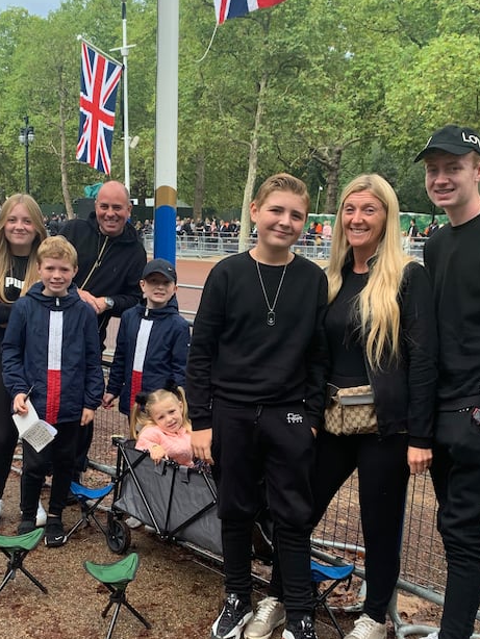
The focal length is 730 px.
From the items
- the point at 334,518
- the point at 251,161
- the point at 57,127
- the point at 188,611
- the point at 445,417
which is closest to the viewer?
the point at 445,417

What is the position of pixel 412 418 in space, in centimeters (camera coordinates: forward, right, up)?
(309, 72, -42)

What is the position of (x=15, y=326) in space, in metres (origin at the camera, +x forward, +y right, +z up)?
(4.40, -1.36, -0.04)

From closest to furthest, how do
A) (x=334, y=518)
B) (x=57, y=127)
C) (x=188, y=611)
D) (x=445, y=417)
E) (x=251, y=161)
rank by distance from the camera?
1. (x=445, y=417)
2. (x=188, y=611)
3. (x=334, y=518)
4. (x=251, y=161)
5. (x=57, y=127)

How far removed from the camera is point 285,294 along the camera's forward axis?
11.2 feet

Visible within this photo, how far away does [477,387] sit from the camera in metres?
2.99

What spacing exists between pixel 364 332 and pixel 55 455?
2.28m

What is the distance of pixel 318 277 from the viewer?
11.3 ft

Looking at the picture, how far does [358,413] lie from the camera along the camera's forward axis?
10.8ft

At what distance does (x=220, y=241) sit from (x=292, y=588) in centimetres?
3752

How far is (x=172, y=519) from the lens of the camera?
13.5ft

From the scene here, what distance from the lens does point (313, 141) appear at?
41240mm

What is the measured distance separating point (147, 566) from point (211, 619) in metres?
0.76

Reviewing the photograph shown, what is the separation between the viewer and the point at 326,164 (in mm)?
43861

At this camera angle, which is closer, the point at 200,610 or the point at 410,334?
the point at 410,334

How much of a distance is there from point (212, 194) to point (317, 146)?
2129 centimetres

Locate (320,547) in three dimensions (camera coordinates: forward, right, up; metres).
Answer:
(4.49, 0.50, -1.43)

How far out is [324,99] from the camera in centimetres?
4079

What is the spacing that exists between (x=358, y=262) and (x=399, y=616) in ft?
6.41

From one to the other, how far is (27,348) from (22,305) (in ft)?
0.85

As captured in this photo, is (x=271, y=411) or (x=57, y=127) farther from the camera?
(x=57, y=127)

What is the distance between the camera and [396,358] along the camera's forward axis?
3.19 metres

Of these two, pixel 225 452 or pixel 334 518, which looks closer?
pixel 225 452
